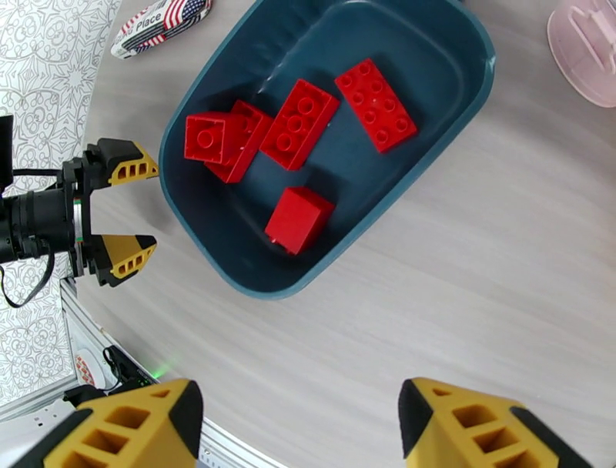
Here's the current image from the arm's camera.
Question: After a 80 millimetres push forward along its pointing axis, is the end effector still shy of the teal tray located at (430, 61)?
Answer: Yes.

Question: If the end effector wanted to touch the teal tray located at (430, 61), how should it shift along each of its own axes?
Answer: In gripper coordinates, the offset from the fingertips to the teal tray located at (430, 61) is 3.5 inches right, 4.3 inches up and 6.9 inches forward.

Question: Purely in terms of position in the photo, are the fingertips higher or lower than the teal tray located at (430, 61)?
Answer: In the photo, the fingertips appear lower than the teal tray located at (430, 61).

